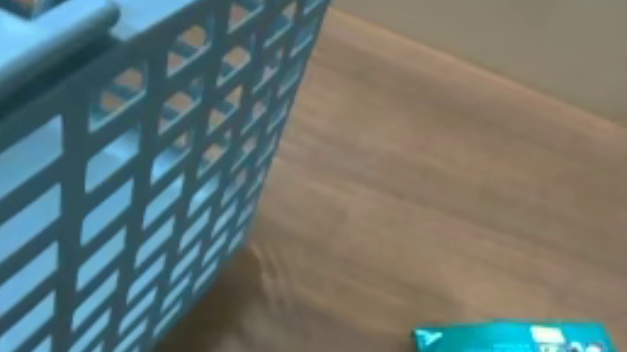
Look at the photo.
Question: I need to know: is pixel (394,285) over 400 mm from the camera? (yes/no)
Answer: yes

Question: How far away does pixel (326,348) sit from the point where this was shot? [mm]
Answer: 475 mm

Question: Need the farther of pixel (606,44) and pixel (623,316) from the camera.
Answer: pixel (606,44)

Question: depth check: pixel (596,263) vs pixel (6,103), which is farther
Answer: pixel (596,263)

